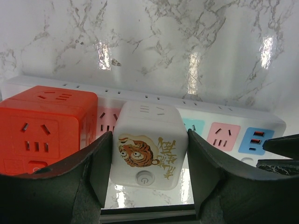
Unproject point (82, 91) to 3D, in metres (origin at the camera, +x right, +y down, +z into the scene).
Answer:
(-0.065, -0.020, 0.172)

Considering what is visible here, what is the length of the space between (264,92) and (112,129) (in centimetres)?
18.3

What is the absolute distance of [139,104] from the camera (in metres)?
0.16

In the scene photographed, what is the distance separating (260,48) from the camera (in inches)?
7.84

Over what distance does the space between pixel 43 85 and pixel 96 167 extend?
0.12 meters

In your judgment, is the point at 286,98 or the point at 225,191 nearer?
the point at 225,191

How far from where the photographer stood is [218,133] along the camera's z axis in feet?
0.66

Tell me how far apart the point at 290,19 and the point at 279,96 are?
86mm

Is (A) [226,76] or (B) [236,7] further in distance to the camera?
(A) [226,76]

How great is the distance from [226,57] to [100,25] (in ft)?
0.45

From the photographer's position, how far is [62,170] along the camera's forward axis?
0.237 feet

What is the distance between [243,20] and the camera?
18.7cm

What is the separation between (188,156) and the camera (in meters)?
0.14

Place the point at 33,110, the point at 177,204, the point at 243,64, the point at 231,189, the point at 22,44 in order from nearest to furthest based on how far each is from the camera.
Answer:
1. the point at 231,189
2. the point at 33,110
3. the point at 22,44
4. the point at 243,64
5. the point at 177,204

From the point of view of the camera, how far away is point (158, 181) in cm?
14.1

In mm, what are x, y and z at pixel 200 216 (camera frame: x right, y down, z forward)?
(29, 62, 109)

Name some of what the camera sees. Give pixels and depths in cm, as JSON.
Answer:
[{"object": "orange cube adapter", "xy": [47, 126], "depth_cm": 12.3}, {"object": "socket", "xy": [233, 112], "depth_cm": 20.3}, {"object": "plug", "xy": [149, 142], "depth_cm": 13.1}]

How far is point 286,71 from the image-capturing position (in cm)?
21.1
